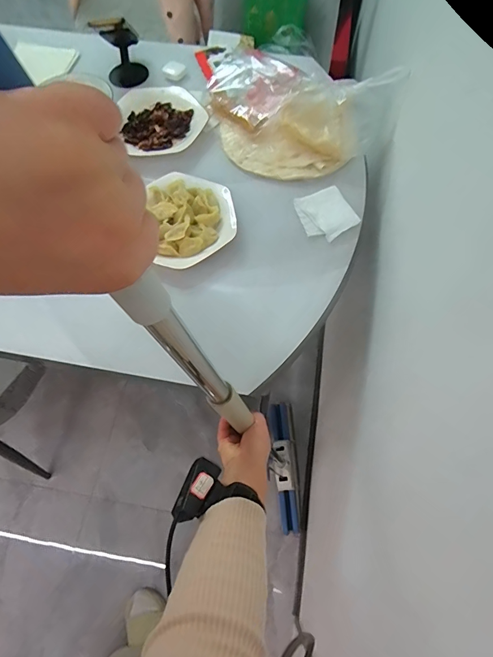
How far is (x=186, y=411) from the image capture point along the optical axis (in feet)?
4.06

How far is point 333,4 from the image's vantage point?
1212 millimetres

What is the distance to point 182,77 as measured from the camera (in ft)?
2.89

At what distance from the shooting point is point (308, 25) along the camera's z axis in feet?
4.13

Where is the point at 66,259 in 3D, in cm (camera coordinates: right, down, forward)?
(-6.8, -2.6, 14.5)

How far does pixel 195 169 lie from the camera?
2.487 feet

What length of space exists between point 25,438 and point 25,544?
0.32 m

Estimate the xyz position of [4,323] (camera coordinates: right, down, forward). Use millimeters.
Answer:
(-527, -12, 829)

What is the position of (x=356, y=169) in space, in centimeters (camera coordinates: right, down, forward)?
(21.5, -31.1, 74.5)

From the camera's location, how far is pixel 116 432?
3.999 ft

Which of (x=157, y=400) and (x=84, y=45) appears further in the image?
(x=157, y=400)

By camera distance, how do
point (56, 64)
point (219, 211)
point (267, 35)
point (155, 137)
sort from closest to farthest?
point (219, 211), point (155, 137), point (56, 64), point (267, 35)

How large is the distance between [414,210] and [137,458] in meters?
1.03

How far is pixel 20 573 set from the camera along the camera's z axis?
1.08m

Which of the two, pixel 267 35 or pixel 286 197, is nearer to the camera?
pixel 286 197

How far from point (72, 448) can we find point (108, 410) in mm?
159

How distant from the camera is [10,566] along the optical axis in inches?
42.63

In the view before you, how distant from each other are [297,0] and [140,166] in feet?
2.78

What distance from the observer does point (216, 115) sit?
814 mm

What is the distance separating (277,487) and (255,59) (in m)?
1.06

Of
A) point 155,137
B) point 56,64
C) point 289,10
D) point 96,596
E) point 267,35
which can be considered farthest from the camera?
point 267,35

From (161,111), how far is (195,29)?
0.82m
